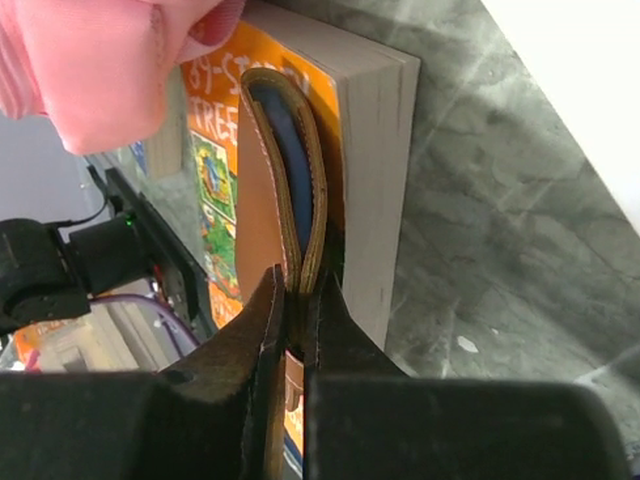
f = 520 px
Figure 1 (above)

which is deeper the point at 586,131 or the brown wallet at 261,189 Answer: The farther one is the brown wallet at 261,189.
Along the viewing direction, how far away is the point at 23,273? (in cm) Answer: Approximately 39.8 centimetres.
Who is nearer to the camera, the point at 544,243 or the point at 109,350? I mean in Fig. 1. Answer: The point at 544,243 is closer to the camera.
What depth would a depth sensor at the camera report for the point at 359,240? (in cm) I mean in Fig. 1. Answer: Depth: 16.8 centimetres.
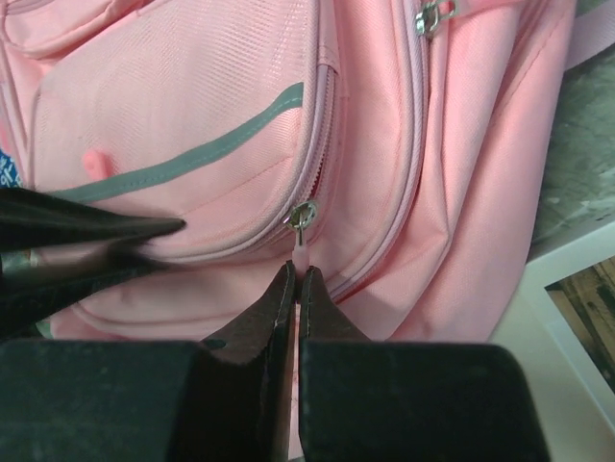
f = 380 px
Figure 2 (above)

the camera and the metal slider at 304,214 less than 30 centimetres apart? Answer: yes
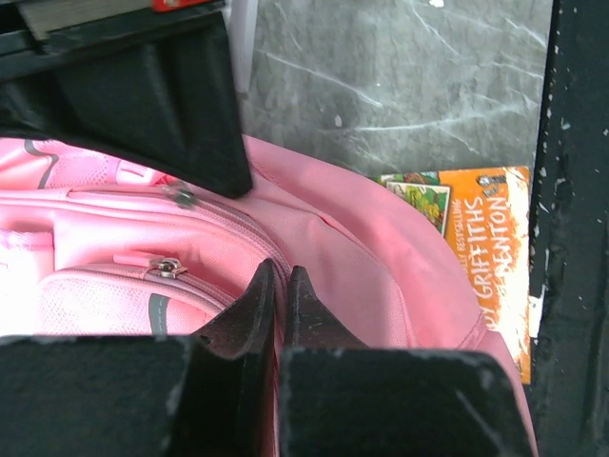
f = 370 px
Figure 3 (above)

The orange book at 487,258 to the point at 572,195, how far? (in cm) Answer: Roughly 7.3 centimetres in a straight line.
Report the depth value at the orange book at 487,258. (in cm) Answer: That's 22.4 centimetres.
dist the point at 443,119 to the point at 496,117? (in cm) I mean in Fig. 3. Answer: Around 3.3 centimetres, point to point.
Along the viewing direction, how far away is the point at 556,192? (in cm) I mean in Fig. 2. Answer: The camera is 18.6 centimetres from the point at 556,192.
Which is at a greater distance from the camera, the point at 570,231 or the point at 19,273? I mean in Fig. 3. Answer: That would be the point at 570,231.
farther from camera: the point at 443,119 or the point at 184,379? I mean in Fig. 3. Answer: That would be the point at 443,119.
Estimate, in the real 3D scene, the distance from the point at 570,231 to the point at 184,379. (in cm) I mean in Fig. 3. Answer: It comes to 27.0 centimetres.
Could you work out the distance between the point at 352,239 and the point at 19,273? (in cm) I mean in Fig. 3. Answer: Looks like 18.3 centimetres.
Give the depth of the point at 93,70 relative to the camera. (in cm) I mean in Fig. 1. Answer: Maybe 15.3 centimetres.
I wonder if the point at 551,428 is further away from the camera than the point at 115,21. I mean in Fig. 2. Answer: no
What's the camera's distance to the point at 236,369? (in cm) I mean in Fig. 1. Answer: 7.9 centimetres.
